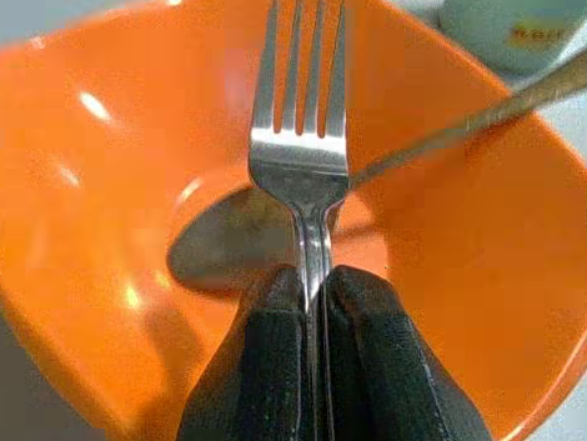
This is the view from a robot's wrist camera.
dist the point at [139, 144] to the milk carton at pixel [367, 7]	not in view
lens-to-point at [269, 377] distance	6 centimetres
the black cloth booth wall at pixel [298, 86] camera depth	black cloth booth wall not found
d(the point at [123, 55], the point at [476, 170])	13 centimetres
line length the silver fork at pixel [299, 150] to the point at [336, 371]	7 centimetres
